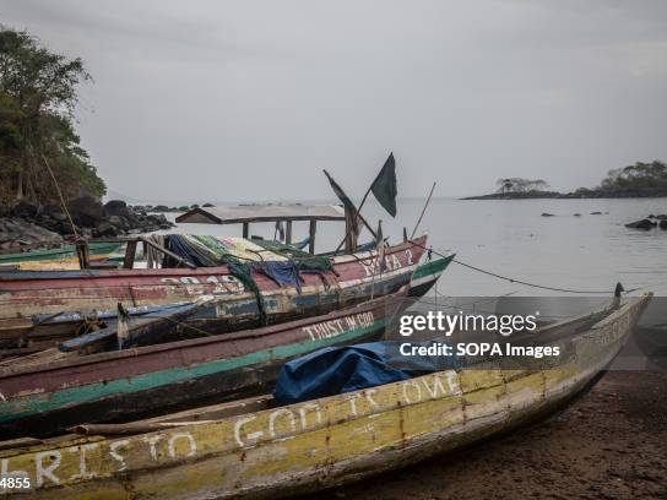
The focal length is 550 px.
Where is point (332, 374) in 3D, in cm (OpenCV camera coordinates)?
(-1, 120, 526)

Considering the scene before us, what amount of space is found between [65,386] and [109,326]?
173 cm

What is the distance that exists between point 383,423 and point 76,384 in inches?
126

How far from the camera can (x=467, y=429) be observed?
211 inches

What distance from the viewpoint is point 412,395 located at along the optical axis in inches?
200

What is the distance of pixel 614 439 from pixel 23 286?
7728mm

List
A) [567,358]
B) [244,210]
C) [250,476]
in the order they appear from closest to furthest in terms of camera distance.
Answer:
[250,476] → [567,358] → [244,210]

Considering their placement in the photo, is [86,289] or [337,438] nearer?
[337,438]

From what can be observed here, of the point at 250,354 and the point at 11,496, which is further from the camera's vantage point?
the point at 250,354

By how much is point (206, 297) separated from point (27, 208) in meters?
23.1

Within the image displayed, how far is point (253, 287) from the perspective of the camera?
31.1 ft

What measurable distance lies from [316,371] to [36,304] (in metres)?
4.74

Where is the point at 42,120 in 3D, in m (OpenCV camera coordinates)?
(-16.04, -7.12, 29.68)

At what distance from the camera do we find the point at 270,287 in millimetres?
9900

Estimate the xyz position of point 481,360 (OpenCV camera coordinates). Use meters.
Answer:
(1.55, 1.17, 5.80)

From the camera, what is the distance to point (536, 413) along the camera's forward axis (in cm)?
606

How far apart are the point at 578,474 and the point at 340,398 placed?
235 centimetres

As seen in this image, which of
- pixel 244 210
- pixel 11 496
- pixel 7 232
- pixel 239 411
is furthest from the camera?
pixel 7 232

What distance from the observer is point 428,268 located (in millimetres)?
13810

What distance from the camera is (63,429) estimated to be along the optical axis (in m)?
5.54

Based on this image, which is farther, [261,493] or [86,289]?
[86,289]

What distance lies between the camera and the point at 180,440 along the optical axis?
4073 mm

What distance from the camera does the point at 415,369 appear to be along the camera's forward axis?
221 inches
